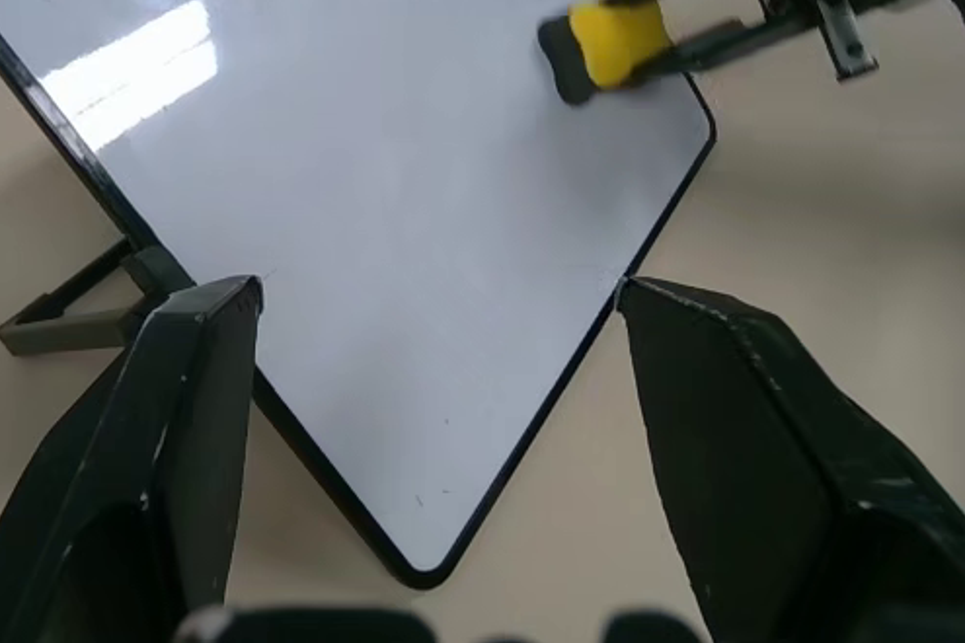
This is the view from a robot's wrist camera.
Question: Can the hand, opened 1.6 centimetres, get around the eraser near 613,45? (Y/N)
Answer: N

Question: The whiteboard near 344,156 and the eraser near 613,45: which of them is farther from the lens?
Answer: The eraser

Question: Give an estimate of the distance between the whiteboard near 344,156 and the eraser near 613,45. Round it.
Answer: Approx. 13 centimetres

